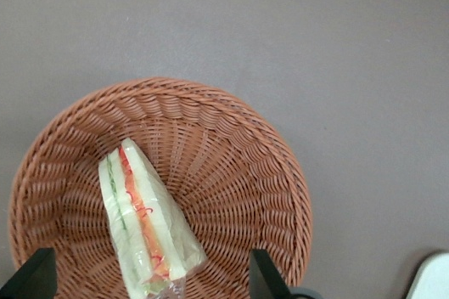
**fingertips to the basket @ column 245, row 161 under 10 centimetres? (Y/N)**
N.

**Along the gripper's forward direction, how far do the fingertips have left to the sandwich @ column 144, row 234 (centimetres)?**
9.5 centimetres.

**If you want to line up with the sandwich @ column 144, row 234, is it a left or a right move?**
Left.

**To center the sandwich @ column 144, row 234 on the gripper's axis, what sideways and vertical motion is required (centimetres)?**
1.5 centimetres to the left; 3.2 centimetres down.

